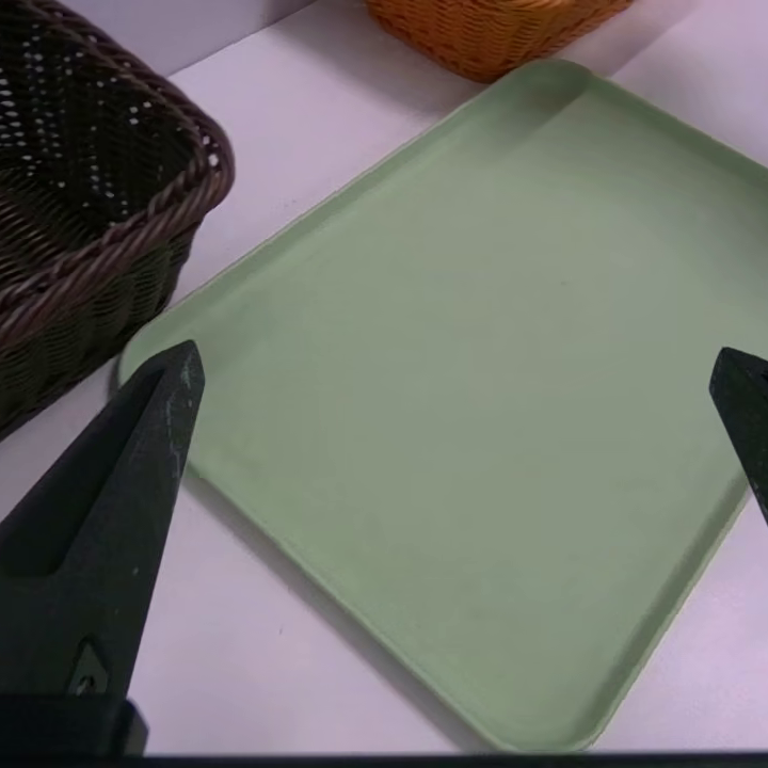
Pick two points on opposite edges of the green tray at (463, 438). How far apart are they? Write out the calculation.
Physical size ~ 27.5 cm
Edge pixels: (278, 235), (732, 517)
Size in the image = sqrt((732 - 278)**2 + (517 - 235)**2) = 534 px
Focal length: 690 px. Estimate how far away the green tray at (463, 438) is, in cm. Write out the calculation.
Distance = focal length * physical size / size in the image = 690 * 27.5 / 534 = 35.5 cm
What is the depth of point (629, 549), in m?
0.309
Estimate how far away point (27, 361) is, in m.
0.276
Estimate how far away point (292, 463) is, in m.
0.319
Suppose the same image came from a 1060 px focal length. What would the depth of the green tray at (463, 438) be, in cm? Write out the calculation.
Distance = focal length * physical size / size in the image = 1060 * 27.5 / 534 = 54.6 cm
